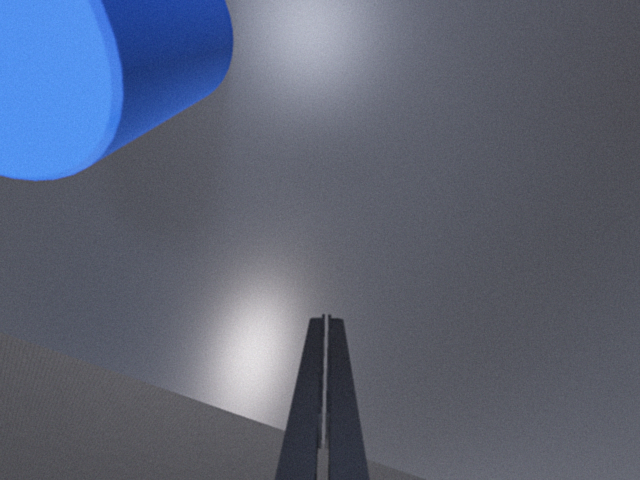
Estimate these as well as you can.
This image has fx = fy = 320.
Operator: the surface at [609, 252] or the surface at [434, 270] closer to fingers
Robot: The surface at [434, 270].
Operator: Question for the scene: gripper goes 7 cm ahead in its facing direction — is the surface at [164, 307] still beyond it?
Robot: Nope.
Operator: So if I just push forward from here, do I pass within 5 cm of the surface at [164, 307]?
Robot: Nope.
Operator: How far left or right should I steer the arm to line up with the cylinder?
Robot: 3.3 cm left.
